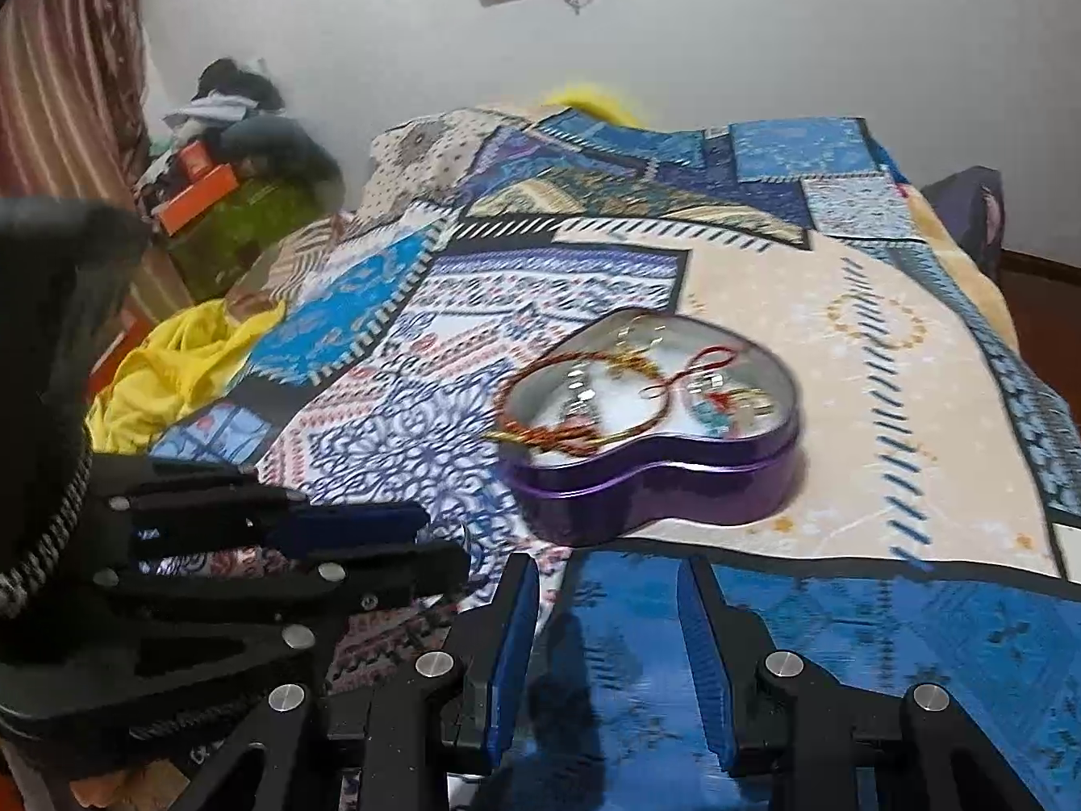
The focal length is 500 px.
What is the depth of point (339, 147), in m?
1.325
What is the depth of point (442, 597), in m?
0.155
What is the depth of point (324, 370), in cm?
24.9
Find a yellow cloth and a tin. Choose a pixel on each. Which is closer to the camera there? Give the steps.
Yellow cloth: at (173, 373), depth ≈ 47.4 cm
Tin: at (657, 479), depth ≈ 14.7 cm
Depths: 14.7 < 47.4
Closer: tin
